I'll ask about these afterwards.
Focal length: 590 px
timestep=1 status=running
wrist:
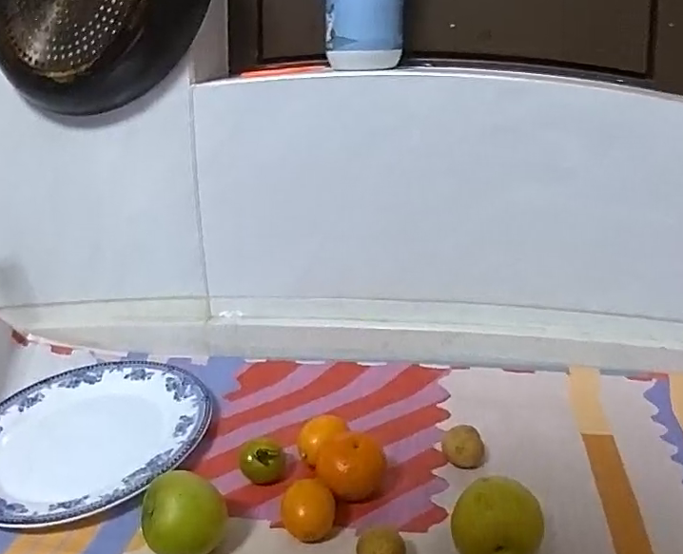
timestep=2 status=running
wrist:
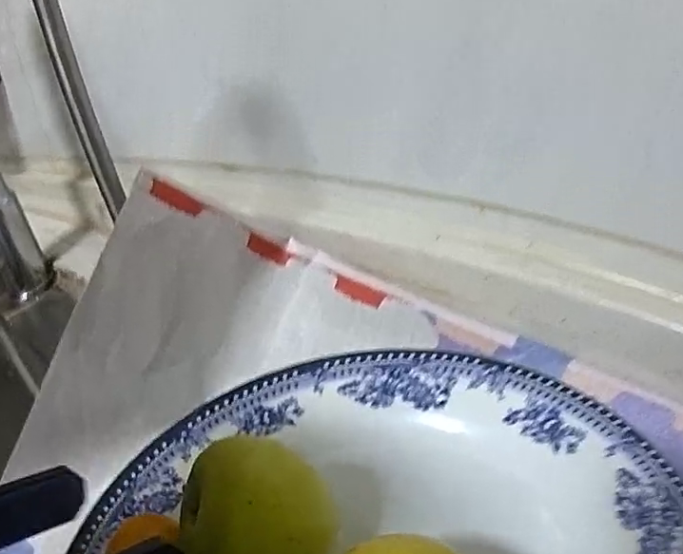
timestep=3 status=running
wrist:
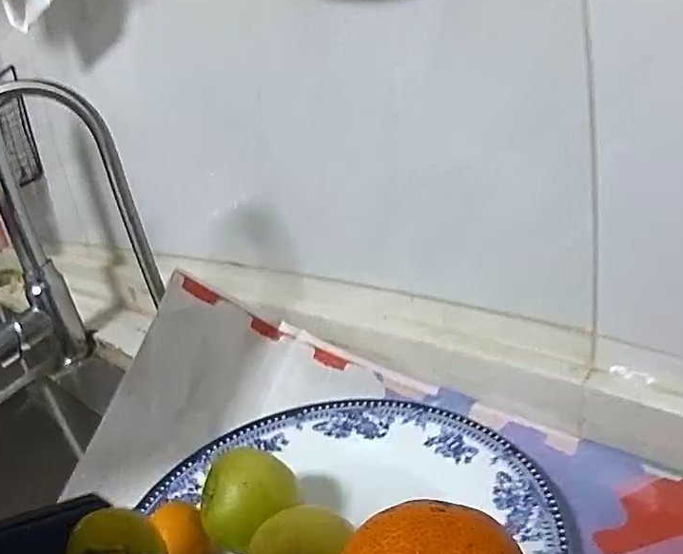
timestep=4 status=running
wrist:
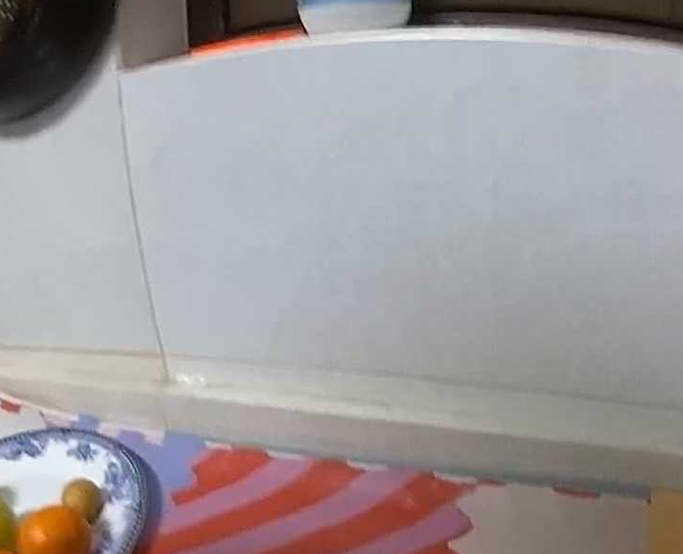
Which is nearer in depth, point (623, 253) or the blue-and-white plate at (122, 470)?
point (623, 253)
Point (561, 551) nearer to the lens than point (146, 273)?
yes
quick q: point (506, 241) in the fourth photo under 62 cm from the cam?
yes
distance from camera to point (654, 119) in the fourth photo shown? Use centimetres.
23.6
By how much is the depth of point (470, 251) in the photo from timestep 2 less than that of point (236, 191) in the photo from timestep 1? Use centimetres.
24.8
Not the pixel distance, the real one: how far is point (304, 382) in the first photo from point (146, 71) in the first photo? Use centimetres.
29.4
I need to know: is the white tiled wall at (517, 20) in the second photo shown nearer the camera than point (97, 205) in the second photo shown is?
yes
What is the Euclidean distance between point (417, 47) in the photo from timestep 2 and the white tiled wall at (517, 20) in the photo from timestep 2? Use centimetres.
4.5
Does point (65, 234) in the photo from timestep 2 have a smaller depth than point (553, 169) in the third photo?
no
